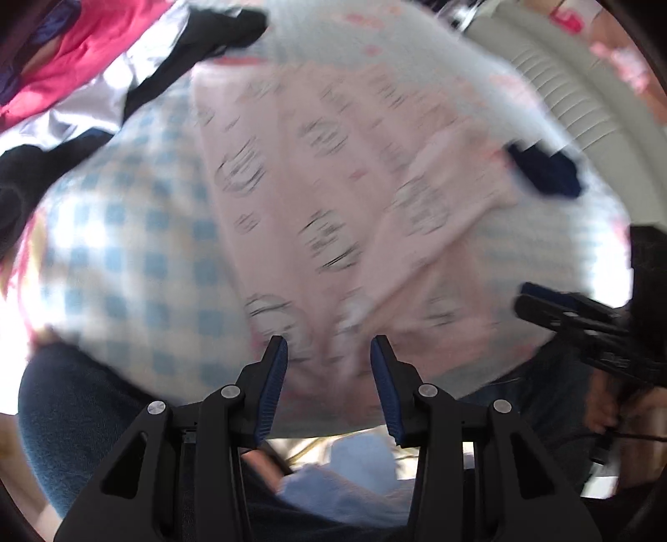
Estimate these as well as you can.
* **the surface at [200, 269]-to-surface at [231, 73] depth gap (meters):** 0.088
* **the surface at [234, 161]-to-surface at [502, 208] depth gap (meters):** 0.072
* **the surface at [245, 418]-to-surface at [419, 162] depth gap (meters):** 0.147
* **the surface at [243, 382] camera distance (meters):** 0.084
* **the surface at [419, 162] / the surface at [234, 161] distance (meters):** 0.165
